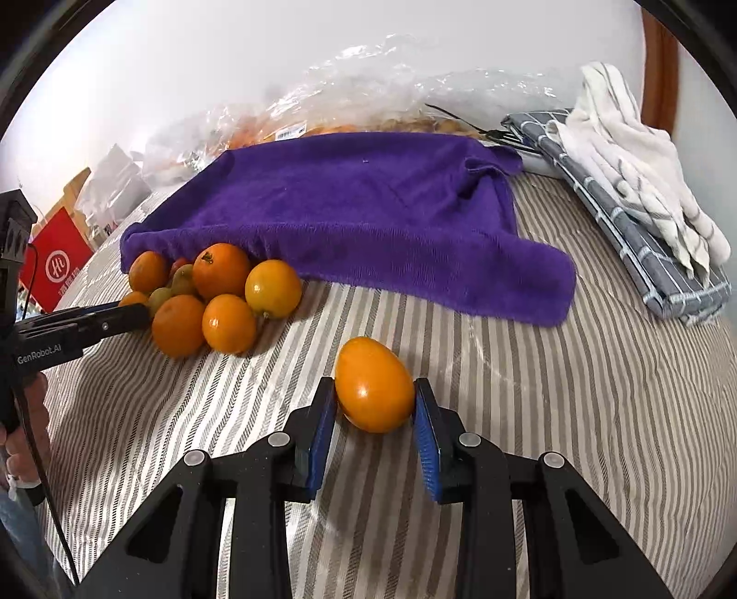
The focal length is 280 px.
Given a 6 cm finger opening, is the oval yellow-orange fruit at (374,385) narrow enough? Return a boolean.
true
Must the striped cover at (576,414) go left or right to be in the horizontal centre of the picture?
left
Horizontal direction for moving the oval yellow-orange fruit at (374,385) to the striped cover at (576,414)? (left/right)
right
